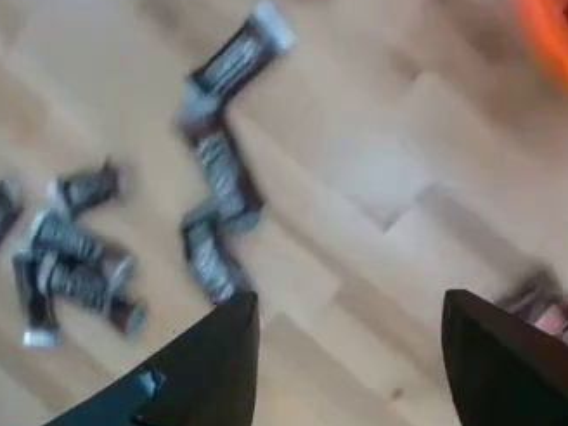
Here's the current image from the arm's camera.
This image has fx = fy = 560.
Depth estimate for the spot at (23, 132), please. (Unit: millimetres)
416
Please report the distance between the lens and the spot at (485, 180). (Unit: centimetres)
32
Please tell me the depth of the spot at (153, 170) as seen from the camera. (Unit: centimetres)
39
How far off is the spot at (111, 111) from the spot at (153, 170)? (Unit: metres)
0.05
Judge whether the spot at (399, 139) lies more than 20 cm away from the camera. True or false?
True.
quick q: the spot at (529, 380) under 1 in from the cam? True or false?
False.
